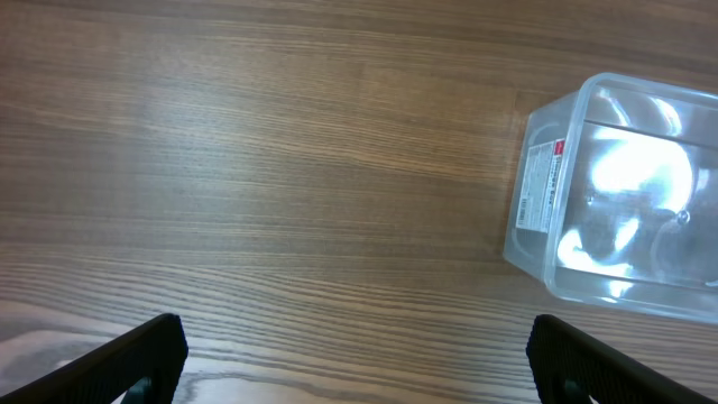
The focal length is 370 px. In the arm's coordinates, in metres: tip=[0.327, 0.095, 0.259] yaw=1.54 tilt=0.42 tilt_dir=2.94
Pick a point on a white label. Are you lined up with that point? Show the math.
White label: pixel (544, 156)
Where the gripper would land: (337, 225)
Offset right in the image ≈ 0.189 m
Offset up in the image ≈ 0.069 m
Image right, in the arm's axes = (cos(yaw), sin(yaw)) = (cos(1.54), sin(1.54)) = (0.031, 1.000)
Image up, in the arm's axes = (-sin(yaw), cos(yaw)) = (-1.000, 0.031)
Move = offset right × image right + offset up × image up = 0.189 × (0.031, 1.000) + 0.069 × (-1.000, 0.031) = (-0.063, 0.191) m
New position = tip + move = (0.327, 0.095) + (-0.063, 0.191) = (0.264, 0.286) m
Length of the move = √((-0.063)² + 0.191²) = 0.201 m
Lined up (within 0.02 m)? 0.201 ≥ 0.02, so no
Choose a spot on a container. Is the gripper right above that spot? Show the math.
Container: pixel (611, 231)
Where the gripper would land: (337, 225)
Offset right in the image ≈ 0.302 m
Offset up in the image ≈ -0.007 m
Image right, in the arm's axes = (cos(yaw), sin(yaw)) = (cos(1.54), sin(1.54)) = (0.031, 1.000)
Image up, in the arm's axes = (-sin(yaw), cos(yaw)) = (-1.000, 0.031)
Move = offset right × image right + offset up × image up = 0.302 × (0.031, 1.000) + (-0.007) × (-1.000, 0.031) = (0.016, 0.302) m
New position = tip + move = (0.327, 0.095) + (0.016, 0.302) = (0.343, 0.397) m
Length of the move = √(0.016² + 0.302²) = 0.302 m
Lined up (within 0.02 m)? 0.302 ≥ 0.02, so no
